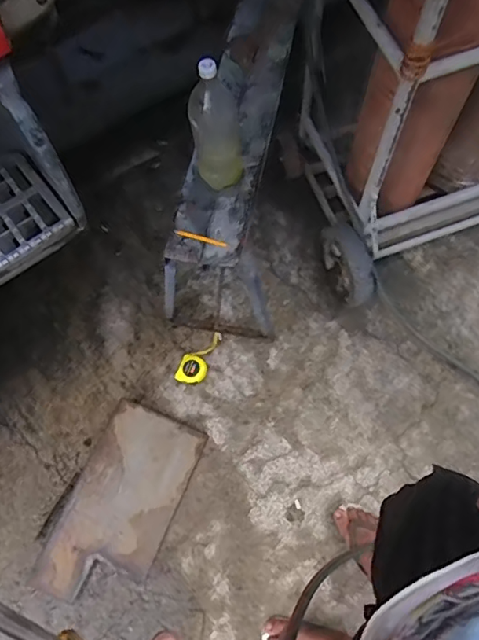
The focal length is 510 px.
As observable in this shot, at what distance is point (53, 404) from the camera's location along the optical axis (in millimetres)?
1402

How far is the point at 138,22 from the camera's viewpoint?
5.425 ft

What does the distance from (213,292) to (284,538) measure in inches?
26.87

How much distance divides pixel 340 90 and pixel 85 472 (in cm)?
162.9

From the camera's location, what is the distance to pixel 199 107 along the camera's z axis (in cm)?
90.1

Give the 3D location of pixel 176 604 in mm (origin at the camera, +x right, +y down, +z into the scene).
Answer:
(-153, 688, 1237)

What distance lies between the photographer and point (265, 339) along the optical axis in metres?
1.454

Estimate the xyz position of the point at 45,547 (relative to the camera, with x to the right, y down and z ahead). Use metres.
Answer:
(-0.485, 0.568, 1.275)

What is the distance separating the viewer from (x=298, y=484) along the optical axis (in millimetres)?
1315

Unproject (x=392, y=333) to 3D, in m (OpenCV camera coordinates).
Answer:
(0.428, 0.039, 1.431)

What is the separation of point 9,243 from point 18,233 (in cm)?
2.2

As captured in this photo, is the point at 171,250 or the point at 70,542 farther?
the point at 70,542

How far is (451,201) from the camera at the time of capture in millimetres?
1415

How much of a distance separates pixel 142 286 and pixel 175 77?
65.2 centimetres

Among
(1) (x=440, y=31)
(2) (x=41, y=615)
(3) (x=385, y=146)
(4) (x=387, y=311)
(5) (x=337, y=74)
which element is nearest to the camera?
(1) (x=440, y=31)

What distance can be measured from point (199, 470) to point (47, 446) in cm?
41.4

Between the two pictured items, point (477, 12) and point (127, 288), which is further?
point (127, 288)

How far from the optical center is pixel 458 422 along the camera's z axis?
1349 millimetres

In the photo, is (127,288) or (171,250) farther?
(127,288)

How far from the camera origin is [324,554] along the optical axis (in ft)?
4.100

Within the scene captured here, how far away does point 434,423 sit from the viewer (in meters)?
1.354

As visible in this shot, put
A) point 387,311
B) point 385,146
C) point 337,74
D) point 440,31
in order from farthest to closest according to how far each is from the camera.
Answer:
1. point 337,74
2. point 387,311
3. point 385,146
4. point 440,31

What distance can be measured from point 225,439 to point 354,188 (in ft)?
2.566
